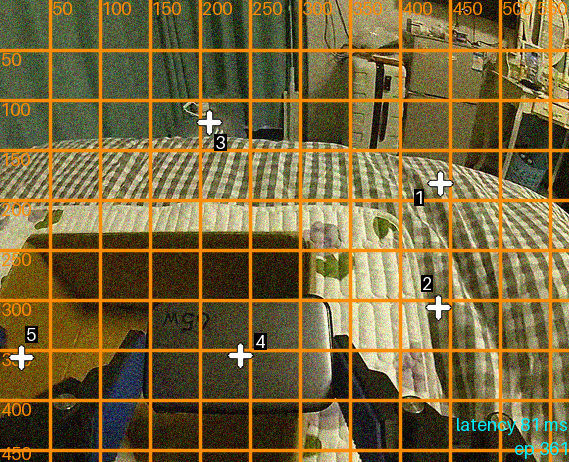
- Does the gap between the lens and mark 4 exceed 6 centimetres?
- yes
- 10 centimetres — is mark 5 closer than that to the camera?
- no
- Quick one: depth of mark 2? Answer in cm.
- 26.1 centimetres
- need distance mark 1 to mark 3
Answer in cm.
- 126.1 centimetres
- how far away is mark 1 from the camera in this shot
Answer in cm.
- 39.9 centimetres
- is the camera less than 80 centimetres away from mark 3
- no
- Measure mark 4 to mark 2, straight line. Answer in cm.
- 22.3 centimetres
